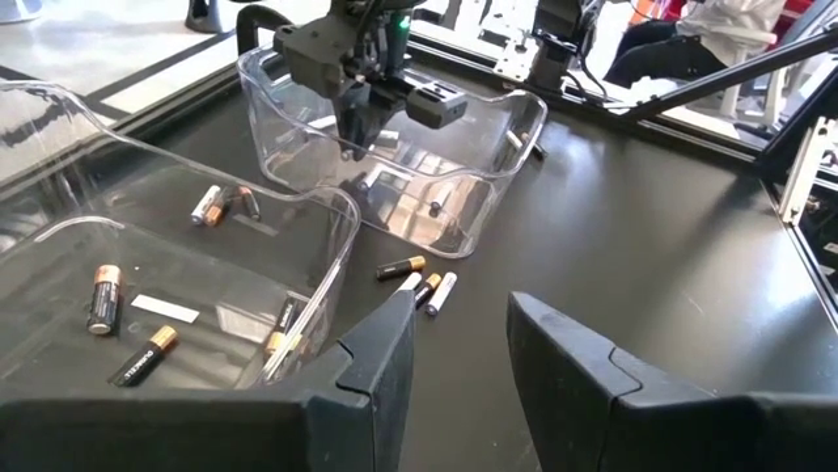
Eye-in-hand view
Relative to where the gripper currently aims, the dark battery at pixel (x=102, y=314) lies 8.6 inches left and 3.2 inches down.
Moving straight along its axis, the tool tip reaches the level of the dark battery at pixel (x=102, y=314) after 5.6 inches.
